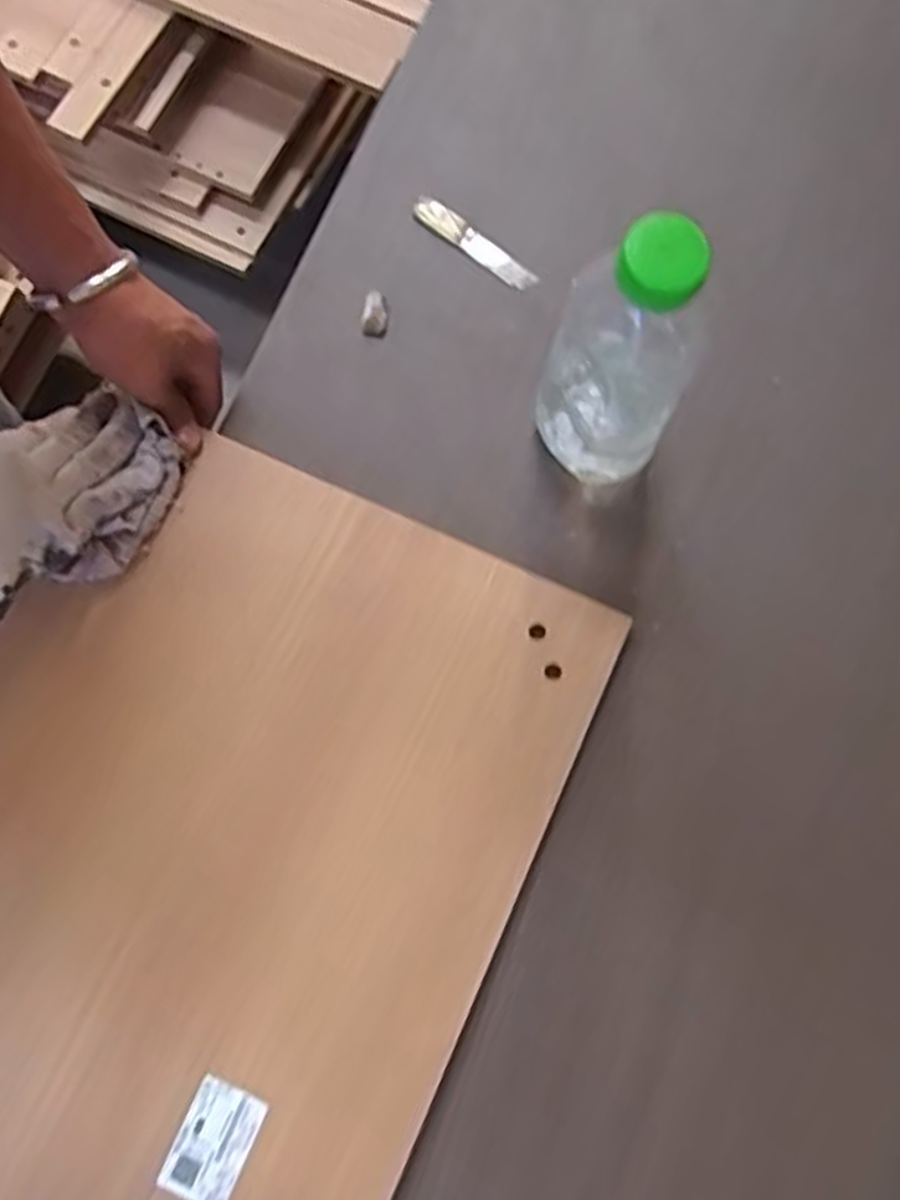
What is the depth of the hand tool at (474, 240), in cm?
62.1
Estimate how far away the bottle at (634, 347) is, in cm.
49.0
